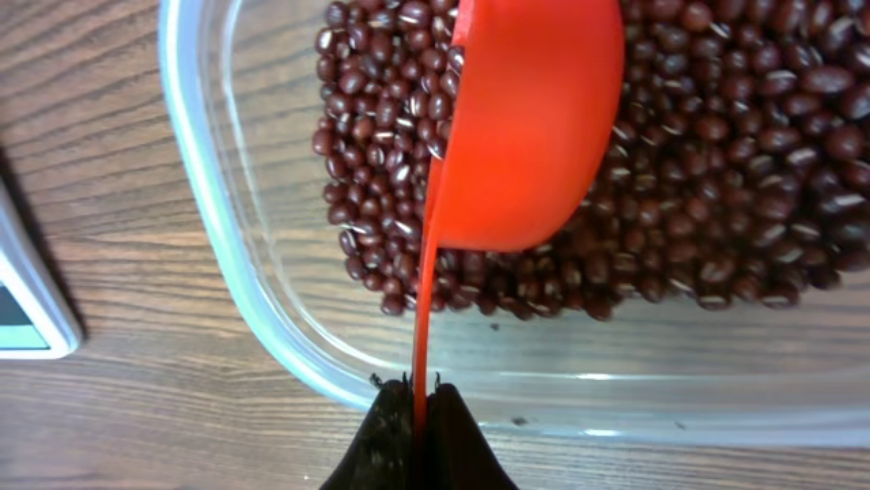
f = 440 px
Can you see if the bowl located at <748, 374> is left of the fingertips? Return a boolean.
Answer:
false
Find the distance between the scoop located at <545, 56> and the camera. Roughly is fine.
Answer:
9 cm.
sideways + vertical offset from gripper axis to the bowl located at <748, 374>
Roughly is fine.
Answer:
To center the bowl located at <748, 374> on the tool axis, the gripper moves 11 cm right and 4 cm down.
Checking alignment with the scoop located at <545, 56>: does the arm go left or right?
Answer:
Pretty sure it's right.
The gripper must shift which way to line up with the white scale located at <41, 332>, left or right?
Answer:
The white scale located at <41, 332>? left.
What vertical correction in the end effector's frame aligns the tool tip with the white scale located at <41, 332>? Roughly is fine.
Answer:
Move the gripper 7 cm down.
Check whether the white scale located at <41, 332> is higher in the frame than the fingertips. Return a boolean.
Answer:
True.
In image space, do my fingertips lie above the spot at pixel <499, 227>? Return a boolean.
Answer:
False.
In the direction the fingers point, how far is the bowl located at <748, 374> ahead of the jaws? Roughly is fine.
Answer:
Close to 5 cm.
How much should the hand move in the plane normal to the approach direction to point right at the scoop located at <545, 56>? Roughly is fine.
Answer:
Move the gripper 2 cm right and 7 cm up.
